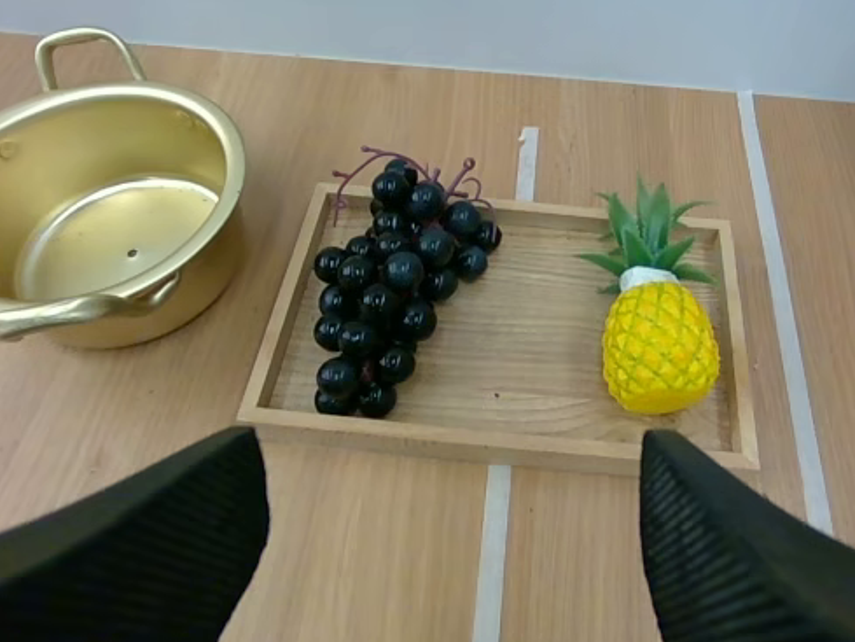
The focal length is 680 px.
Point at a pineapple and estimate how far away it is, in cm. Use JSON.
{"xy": [658, 338], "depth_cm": 32.8}
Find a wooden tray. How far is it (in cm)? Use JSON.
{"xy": [507, 390], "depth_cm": 37.1}
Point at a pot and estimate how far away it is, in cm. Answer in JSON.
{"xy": [102, 189], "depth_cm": 43.1}
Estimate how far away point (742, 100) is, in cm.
52.5
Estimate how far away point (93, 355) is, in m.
0.380
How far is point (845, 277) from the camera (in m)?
0.434
